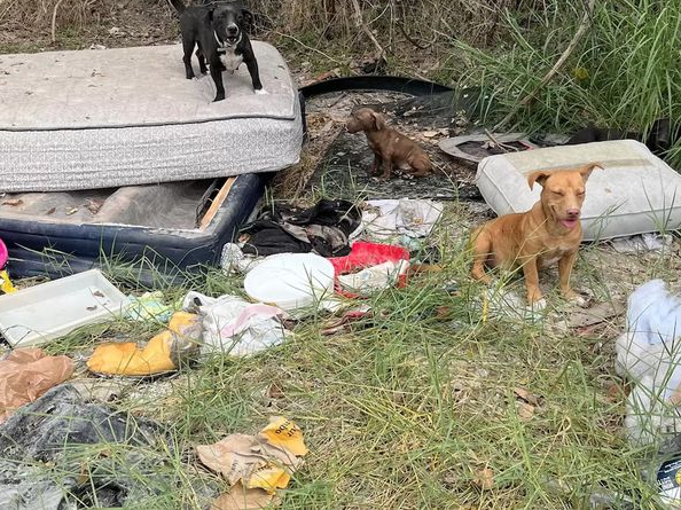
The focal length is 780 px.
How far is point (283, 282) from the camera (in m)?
3.15
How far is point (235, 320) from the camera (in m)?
2.89
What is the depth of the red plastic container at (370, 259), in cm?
339.6
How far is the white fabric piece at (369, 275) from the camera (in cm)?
317.8
